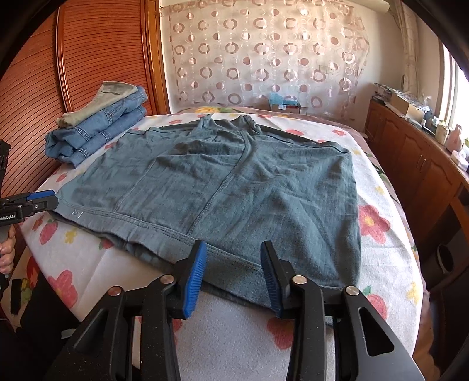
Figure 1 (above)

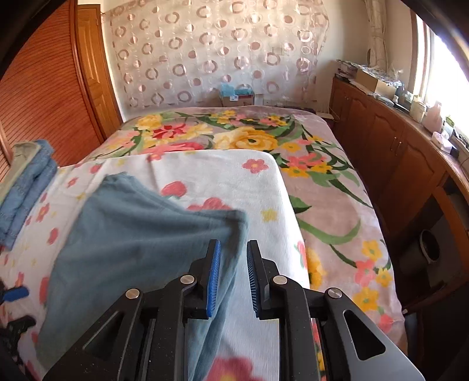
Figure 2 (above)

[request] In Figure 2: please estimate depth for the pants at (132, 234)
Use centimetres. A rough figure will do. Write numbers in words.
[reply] Nineteen centimetres
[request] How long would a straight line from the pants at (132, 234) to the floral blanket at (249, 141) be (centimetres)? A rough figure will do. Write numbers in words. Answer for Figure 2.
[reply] Seventy-nine centimetres
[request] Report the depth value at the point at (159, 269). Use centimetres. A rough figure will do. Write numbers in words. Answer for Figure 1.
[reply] Fifteen centimetres
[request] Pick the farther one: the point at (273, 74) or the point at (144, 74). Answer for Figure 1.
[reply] The point at (273, 74)
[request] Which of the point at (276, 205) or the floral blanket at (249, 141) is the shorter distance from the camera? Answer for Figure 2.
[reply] The point at (276, 205)
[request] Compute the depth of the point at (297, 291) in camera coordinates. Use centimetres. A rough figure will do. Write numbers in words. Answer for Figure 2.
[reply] Seven centimetres
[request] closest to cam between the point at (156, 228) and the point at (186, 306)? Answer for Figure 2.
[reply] The point at (186, 306)
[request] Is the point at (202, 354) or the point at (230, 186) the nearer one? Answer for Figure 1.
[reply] The point at (202, 354)
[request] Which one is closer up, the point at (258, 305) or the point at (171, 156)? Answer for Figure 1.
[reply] The point at (258, 305)
